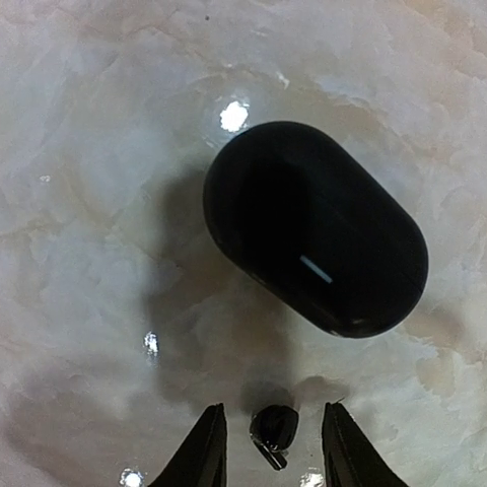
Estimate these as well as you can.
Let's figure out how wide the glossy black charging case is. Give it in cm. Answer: Close to 3.7 cm.
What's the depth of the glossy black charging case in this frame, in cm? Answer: Its depth is about 7.7 cm.
